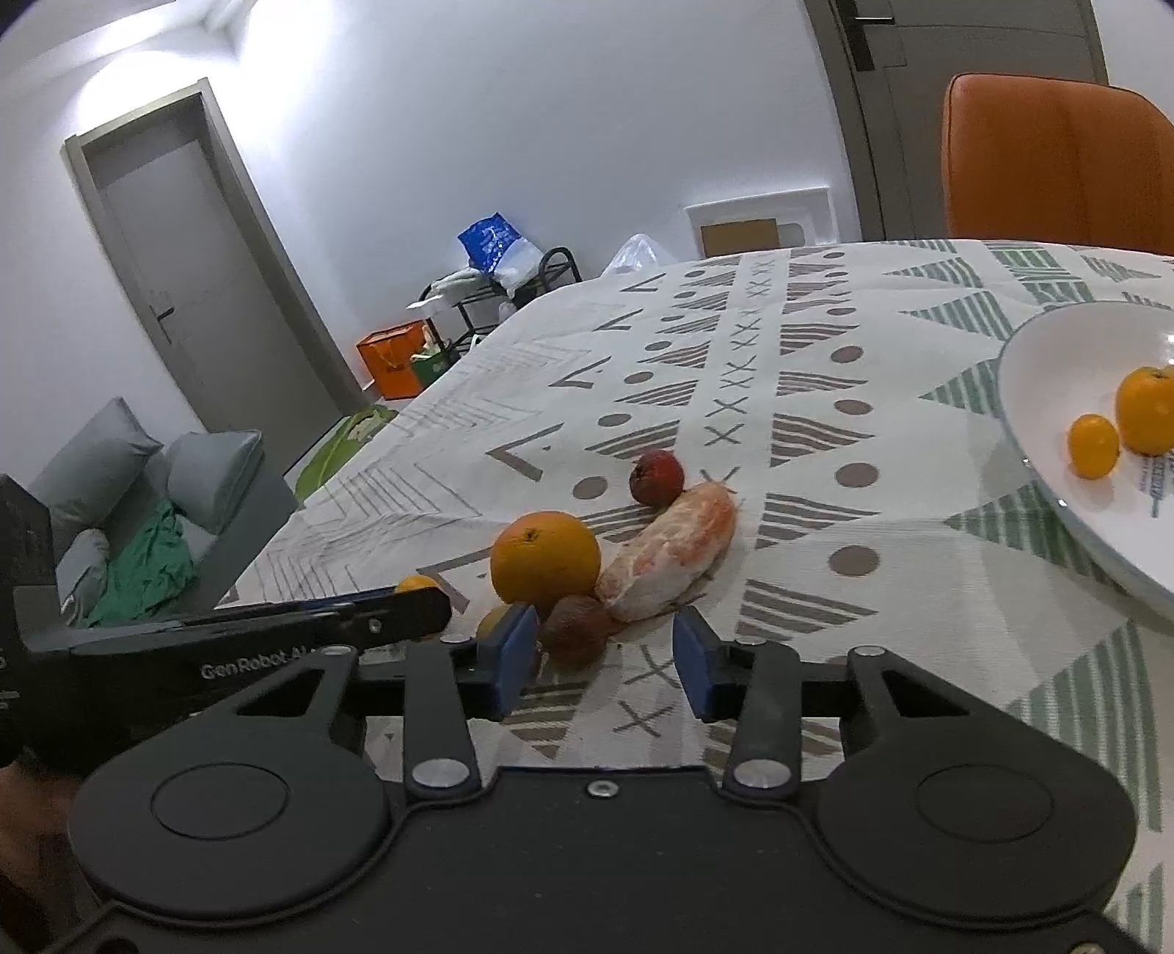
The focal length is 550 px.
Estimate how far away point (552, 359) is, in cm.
40.7
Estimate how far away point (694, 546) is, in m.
0.19
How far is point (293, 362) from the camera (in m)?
2.38
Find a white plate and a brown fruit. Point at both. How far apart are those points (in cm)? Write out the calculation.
White plate: at (1041, 411), depth: about 16.9 cm
Brown fruit: at (580, 627), depth: about 18.3 cm
Gap in the image plane: about 20.3 cm
Depth gap = 18.3 - 16.9 = 1.4 cm
Total distance = sqrt(gap in the image plane^2 + depth gap^2) = sqrt(20.3^2 + 1.4^2) = 20.3 cm
